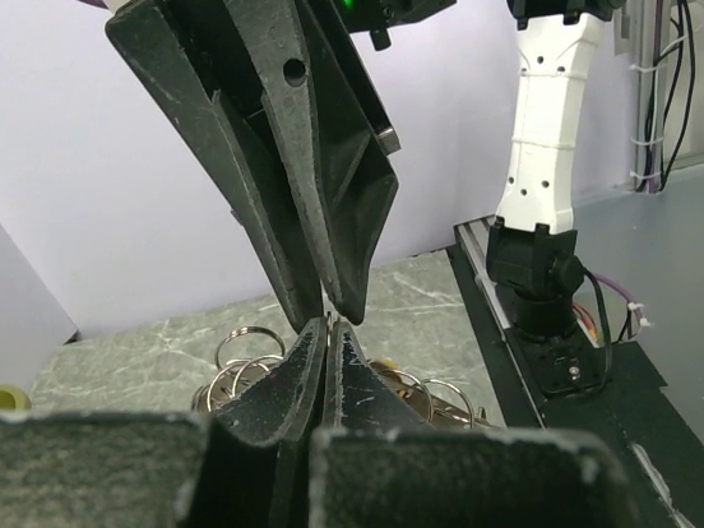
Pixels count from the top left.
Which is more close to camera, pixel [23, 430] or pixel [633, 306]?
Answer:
Pixel [23, 430], I think.
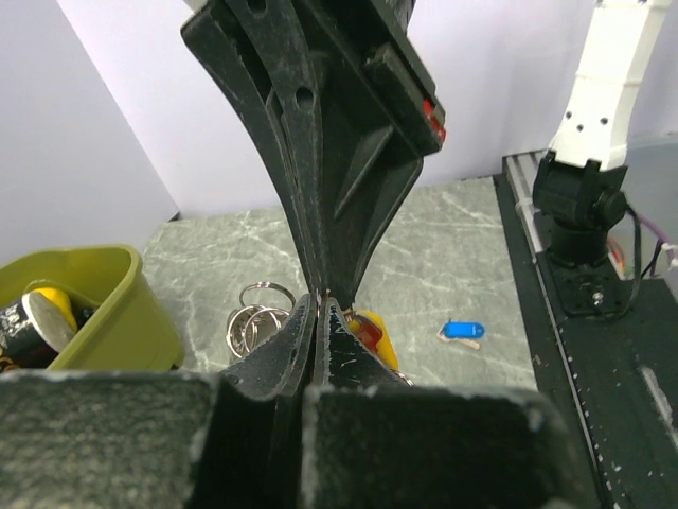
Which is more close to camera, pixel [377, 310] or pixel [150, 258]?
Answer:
Pixel [377, 310], I think.
